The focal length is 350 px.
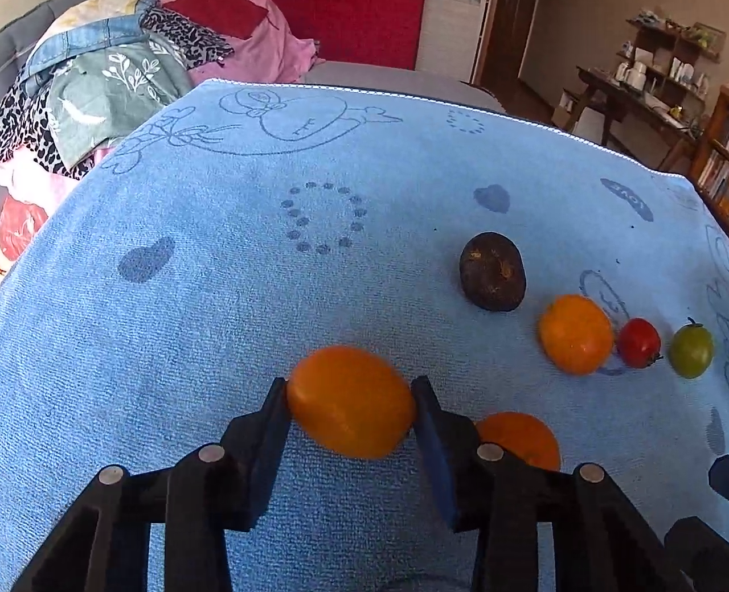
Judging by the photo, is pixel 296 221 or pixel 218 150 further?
pixel 218 150

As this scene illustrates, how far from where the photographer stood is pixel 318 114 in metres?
0.30

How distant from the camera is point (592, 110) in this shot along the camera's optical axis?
2.02 metres

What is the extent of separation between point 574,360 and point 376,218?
0.14 m

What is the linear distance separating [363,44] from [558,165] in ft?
9.03

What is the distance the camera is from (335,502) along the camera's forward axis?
0.354 ft

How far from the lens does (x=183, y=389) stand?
0.413 feet

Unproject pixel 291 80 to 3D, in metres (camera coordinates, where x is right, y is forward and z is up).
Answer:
(-0.334, 1.397, 1.012)

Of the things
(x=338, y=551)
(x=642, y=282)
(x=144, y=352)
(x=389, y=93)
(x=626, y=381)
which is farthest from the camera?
(x=389, y=93)

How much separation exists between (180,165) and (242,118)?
0.309 feet

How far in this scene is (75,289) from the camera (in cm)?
14.5

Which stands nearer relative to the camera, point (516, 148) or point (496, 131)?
point (516, 148)

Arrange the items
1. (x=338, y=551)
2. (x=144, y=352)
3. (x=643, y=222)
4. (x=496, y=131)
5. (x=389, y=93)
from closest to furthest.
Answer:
(x=338, y=551)
(x=144, y=352)
(x=643, y=222)
(x=496, y=131)
(x=389, y=93)

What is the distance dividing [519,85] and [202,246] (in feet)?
17.28

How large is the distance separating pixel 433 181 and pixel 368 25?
2.84m

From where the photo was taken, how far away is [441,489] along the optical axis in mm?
76

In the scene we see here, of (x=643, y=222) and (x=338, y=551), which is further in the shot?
(x=643, y=222)

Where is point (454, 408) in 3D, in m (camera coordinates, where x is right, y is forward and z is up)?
(0.038, 0.138, -0.047)

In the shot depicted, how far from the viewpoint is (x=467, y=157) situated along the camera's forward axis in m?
0.29

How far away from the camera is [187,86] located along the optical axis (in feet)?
2.32

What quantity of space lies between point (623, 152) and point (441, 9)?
1.93 meters

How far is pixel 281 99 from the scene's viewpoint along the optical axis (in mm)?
334

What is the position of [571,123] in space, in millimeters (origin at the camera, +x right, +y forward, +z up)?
(1632, 2152, 1344)
